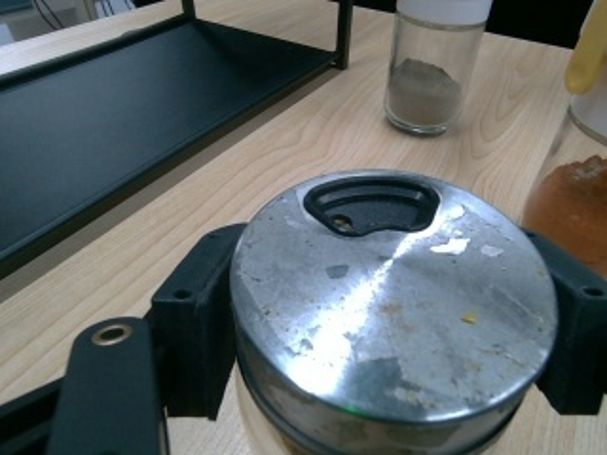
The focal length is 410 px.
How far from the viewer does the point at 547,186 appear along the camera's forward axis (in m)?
0.231

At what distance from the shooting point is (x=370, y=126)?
38.5 cm

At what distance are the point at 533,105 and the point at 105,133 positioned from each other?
0.423m

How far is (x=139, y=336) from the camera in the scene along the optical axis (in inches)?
2.62

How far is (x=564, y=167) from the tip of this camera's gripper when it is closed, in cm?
17.1

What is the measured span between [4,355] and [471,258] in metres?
0.220

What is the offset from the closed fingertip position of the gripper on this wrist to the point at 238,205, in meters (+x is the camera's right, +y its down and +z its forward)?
(-0.061, -0.023, 0.178)

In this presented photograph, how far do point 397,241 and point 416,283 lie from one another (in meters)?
0.011

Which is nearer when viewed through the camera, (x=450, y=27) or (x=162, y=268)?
(x=162, y=268)

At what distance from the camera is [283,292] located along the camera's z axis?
0.241ft

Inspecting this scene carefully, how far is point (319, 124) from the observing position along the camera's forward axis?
1.265 feet

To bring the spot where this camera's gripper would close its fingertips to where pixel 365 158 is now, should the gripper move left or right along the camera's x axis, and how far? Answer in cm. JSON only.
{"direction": "right", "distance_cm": 3.6}

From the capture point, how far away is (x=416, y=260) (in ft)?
0.256

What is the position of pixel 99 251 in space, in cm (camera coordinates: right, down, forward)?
(-12.3, 1.4, 25.5)

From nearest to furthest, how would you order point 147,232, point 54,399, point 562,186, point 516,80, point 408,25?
point 54,399 → point 562,186 → point 147,232 → point 408,25 → point 516,80

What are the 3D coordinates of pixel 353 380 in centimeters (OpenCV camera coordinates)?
(0.8, 2.3, 6.1)

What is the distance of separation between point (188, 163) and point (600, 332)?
0.998 ft

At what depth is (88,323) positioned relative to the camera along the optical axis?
8.47 inches

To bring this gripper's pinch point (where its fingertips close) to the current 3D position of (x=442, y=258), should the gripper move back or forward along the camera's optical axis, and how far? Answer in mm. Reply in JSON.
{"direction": "back", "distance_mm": 35}

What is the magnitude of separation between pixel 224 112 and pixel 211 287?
1.016 ft

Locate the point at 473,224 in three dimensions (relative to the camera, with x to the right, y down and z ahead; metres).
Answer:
(0.036, -0.001, 0.085)

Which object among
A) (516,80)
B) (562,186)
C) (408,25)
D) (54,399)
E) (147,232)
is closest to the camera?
(54,399)

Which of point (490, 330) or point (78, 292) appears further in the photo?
point (78, 292)

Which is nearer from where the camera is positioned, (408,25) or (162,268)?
(162,268)

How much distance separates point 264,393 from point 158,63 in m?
0.445

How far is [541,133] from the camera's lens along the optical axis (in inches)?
15.07

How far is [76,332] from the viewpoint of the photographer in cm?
21.1
